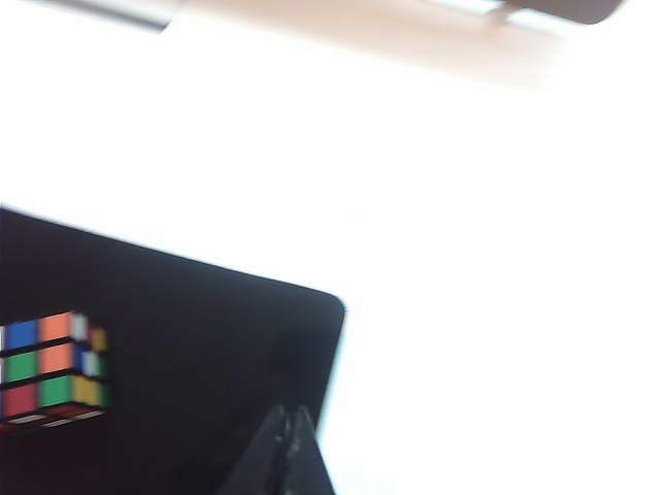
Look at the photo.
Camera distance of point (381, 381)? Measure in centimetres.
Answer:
34.7 cm
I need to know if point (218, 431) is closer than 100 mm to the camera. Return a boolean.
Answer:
false
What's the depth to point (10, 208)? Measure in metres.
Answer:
0.370 m
